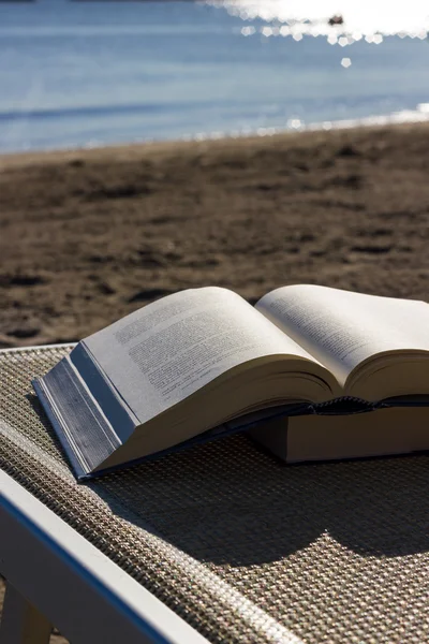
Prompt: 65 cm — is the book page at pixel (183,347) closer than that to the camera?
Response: No

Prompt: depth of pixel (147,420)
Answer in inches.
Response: About 39.6 in

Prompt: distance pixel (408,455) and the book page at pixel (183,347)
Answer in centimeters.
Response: About 17.7 cm

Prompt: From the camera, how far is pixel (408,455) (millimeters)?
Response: About 1073 mm

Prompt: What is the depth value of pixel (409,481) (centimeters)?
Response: About 102.9 cm

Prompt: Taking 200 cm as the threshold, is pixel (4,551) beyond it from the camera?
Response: No

